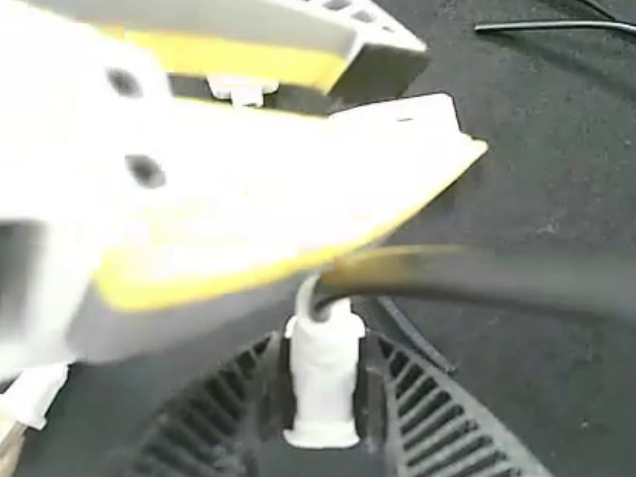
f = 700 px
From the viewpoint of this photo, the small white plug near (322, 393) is 5 in away.
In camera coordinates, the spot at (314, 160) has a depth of 4 in.
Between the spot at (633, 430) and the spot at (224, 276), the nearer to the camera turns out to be the spot at (224, 276).
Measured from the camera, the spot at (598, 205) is 11 in away.
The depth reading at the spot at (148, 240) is 3 in.
